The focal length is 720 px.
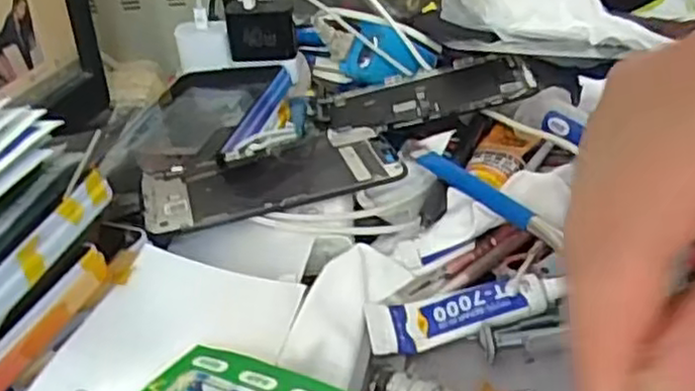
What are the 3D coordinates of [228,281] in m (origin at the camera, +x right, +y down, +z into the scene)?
(-0.057, 0.041, 0.350)

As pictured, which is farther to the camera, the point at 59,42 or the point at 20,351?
the point at 59,42

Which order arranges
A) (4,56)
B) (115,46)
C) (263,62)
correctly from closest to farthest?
1. (4,56)
2. (263,62)
3. (115,46)

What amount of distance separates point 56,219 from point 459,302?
0.183 meters

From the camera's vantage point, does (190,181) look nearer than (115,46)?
Yes

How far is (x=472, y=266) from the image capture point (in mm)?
371

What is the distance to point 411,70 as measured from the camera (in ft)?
1.679

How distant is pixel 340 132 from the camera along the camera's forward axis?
451 mm

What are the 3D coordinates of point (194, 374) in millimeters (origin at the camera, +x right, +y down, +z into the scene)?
(-62, 72, 297)

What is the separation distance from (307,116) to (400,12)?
0.216 meters

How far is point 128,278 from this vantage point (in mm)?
339

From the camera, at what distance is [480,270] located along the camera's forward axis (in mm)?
372

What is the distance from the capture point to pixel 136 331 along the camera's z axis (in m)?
0.318

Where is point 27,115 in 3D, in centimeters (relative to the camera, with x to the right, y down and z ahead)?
(-13.5, -3.4, 30.4)

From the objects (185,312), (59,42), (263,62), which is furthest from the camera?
(263,62)

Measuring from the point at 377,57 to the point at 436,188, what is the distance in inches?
6.08

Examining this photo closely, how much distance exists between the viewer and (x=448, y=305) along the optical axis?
344 mm

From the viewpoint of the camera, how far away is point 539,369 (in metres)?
0.317

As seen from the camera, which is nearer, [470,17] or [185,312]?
[185,312]

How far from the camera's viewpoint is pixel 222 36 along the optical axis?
1.826ft

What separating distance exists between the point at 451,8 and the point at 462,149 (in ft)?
0.587

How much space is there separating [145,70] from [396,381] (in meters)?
0.370

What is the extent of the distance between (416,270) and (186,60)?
11.69 inches
